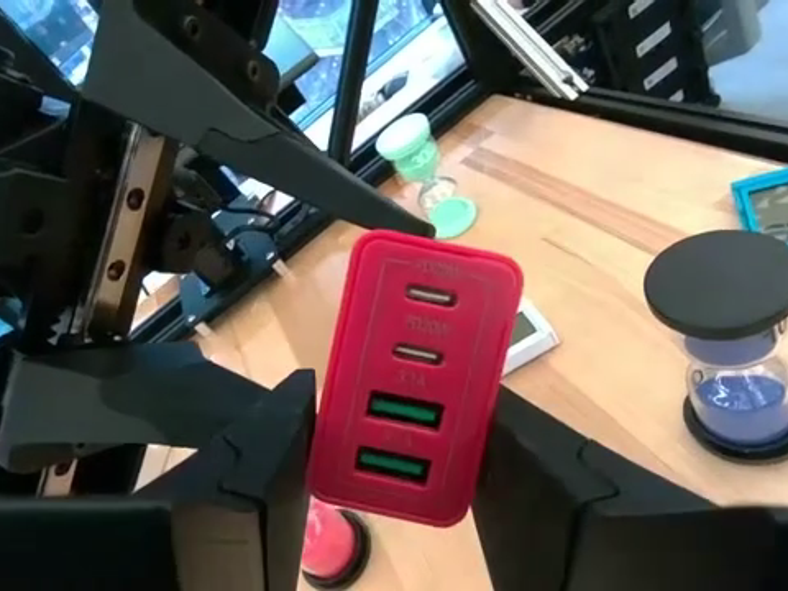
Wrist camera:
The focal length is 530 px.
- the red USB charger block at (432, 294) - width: 27 mm.
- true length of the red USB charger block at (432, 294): 45 mm.
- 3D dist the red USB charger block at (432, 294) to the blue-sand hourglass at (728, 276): 161 mm.
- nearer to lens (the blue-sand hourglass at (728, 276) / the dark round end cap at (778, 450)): The blue-sand hourglass.
